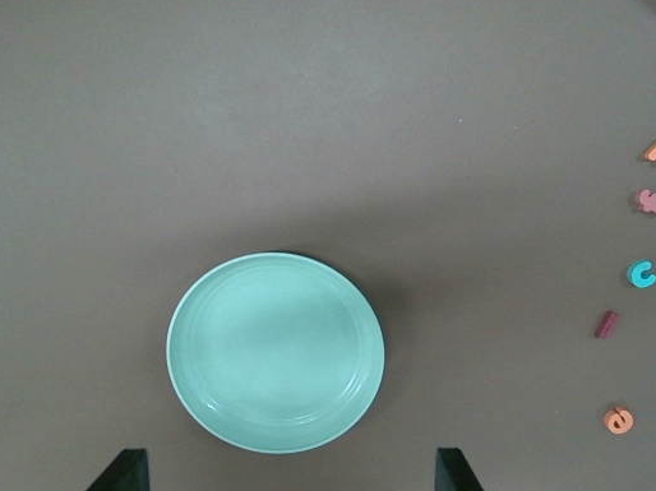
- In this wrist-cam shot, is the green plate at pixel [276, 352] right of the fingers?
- No.
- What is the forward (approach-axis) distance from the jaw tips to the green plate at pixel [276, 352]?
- Approximately 11.9 inches.
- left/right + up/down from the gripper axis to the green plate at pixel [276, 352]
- Left: 1.4 inches; down: 1.6 inches.
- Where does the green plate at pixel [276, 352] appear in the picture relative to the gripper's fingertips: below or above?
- Above.
